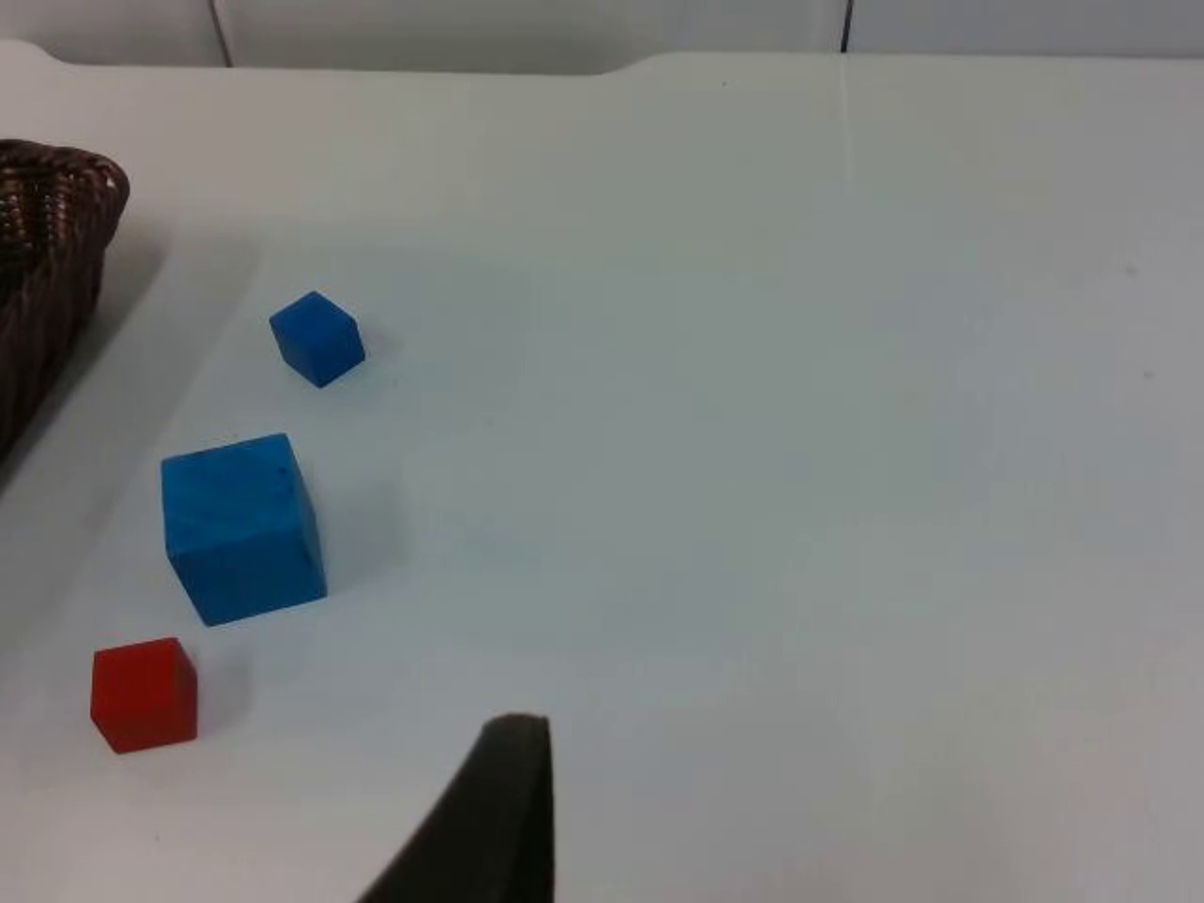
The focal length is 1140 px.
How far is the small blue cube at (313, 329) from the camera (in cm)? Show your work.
Actual span: about 4.0 cm
Endpoints: (295, 302), (344, 376)
Span in the image = sqrt((344 - 295)^2 + (376 - 302)^2) = 89 px
Depth = focal length * actual span / span in the image = 1140 * 4.0 / 89 = 51.2 cm
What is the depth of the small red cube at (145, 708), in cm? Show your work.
Actual span: about 3.9 cm
Endpoints: (135, 643), (152, 747)
Span in the image = sqrt((152 - 135)^2 + (747 - 643)^2) = 105 px
Depth = focal length * actual span / span in the image = 1140 * 3.9 / 105 = 42.3 cm
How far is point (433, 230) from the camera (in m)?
0.623
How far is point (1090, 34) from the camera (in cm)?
71.8
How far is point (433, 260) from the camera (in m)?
0.607
